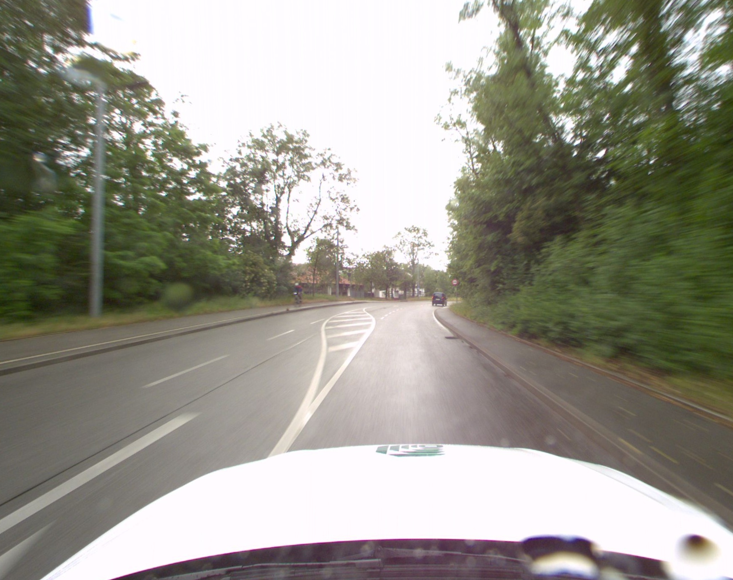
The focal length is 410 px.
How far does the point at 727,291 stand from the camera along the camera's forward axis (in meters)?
4.93

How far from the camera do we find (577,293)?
27.5ft

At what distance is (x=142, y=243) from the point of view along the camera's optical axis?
17.7 meters

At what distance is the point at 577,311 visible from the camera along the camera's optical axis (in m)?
8.37

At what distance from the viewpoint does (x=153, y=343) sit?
39.1ft

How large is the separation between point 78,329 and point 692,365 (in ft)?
52.0

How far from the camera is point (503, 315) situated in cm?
1423

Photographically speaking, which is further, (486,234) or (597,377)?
(486,234)

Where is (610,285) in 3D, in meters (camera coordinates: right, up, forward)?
(4.49, 0.08, 7.14)

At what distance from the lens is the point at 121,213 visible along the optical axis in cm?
1815

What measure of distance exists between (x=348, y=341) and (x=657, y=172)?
28.6 feet

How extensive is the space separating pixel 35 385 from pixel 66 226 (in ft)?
28.9

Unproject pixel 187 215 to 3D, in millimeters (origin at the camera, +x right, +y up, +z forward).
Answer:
(-9399, 3934, 23009)

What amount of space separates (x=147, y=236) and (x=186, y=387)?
44.0 feet

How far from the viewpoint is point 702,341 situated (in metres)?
4.85

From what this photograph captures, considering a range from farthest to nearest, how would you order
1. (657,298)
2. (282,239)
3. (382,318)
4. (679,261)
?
(282,239)
(382,318)
(657,298)
(679,261)

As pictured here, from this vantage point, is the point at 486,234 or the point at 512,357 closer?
the point at 512,357

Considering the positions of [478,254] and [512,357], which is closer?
[512,357]

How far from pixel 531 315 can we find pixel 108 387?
29.1ft

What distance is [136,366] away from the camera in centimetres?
861

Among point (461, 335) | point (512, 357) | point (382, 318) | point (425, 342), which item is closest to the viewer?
point (512, 357)

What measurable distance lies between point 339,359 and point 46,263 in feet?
33.6

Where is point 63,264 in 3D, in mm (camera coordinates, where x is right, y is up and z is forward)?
(-10688, 885, 15761)
